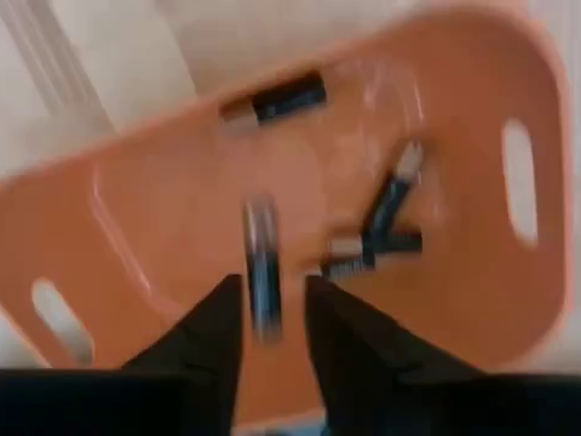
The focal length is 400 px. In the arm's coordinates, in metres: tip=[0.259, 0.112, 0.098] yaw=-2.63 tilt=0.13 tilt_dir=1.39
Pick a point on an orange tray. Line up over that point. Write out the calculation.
Orange tray: at (114, 223)
Where the gripper would land: (278, 168)
Error right in the image: about -0.090 m
Error up in the image: about -0.033 m
Image right, in the arm's axes = (cos(yaw), sin(yaw)) = (cos(-2.63), sin(-2.63)) = (-0.872, -0.490)
Image up, in the arm's axes = (-sin(yaw), cos(yaw)) = (0.490, -0.872)
Move = error right * image right + error up * image up = -0.090 * (-0.872, -0.490) + (-0.033) * (0.490, -0.872) = (0.062, 0.073) m
Goal = tip + move = (0.259, 0.112) + (0.062, 0.073) = (0.321, 0.185) m
Distance to move = sqrt(0.062^2 + 0.073^2) = 0.096 m
Lined up before the move (within 0.02 m)? 0.096 >= 0.02, so no
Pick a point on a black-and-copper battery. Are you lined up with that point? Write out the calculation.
Black-and-copper battery: at (259, 217)
Where the gripper would land: (278, 168)
Error right in the image: about -0.008 m
Error up in the image: about -0.027 m
Image right, in the arm's axes = (cos(yaw), sin(yaw)) = (cos(-2.63), sin(-2.63)) = (-0.872, -0.490)
Image up, in the arm's axes = (-sin(yaw), cos(yaw)) = (0.490, -0.872)
Move = error right * image right + error up * image up = -0.008 * (-0.872, -0.490) + (-0.027) * (0.490, -0.872) = (-0.006, 0.027) m
Goal = tip + move = (0.259, 0.112) + (-0.006, 0.027) = (0.253, 0.139) m
Distance to move = sqrt((-0.006)^2 + 0.027^2) = 0.028 m
Lined up (within 0.02 m)? 0.028 >= 0.02, so no
